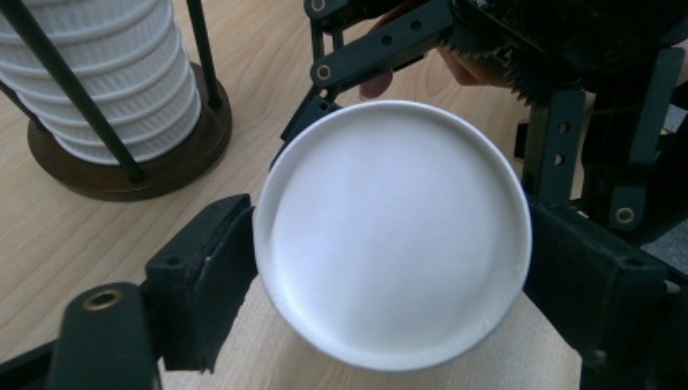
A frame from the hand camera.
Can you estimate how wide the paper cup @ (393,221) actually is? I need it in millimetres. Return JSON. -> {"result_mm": 54}
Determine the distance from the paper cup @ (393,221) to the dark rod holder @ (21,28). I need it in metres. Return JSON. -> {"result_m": 0.128}
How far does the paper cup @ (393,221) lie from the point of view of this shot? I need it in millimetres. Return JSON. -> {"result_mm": 73}
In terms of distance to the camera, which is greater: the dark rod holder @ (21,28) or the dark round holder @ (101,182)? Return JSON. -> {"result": "dark round holder"}
